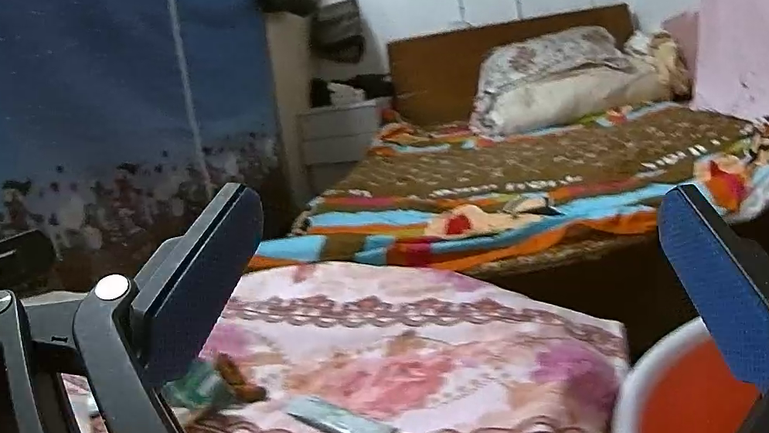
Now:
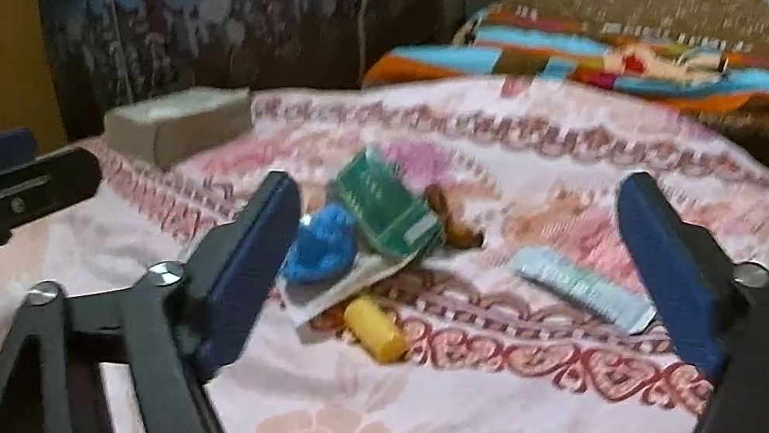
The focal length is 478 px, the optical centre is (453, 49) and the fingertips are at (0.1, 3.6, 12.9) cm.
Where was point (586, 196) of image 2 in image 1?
[354, 353]
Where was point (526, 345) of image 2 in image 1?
out of view
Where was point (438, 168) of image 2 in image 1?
[240, 345]
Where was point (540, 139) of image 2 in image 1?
[320, 313]
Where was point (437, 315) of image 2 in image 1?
out of view
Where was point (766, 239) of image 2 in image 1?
[502, 365]
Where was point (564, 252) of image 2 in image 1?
[328, 397]
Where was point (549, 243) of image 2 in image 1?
[318, 392]
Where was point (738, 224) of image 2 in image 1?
[476, 357]
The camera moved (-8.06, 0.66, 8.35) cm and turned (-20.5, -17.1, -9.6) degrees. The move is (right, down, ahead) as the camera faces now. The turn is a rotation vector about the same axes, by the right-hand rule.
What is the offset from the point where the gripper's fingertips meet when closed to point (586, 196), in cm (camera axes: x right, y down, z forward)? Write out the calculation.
In image 1: (354, 353)
Lens distortion: too large to triangulate
Depth ≈ 26.8 cm
Right of the camera ≈ 7.9 cm
Down from the camera ≈ 8.8 cm
From the fingertips = (right, down, depth) - fingertips = (7.9, 8.8, 26.8) - (0.1, 3.6, 12.9) = (7.8, 5.2, 13.9) cm
Would closing now pinch that exact spot? no
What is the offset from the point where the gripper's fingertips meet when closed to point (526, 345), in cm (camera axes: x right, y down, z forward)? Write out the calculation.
In image 1: out of view, so can't triangulate
Depth ≈ 16.3 cm
Right of the camera ≈ 2.9 cm
Down from the camera ≈ 11.9 cm
From the fingertips = (right, down, depth) - fingertips = (2.9, 11.9, 16.3) - (0.1, 3.6, 12.9) = (2.8, 8.3, 3.4) cm
Would closing now pinch that exact spot? no
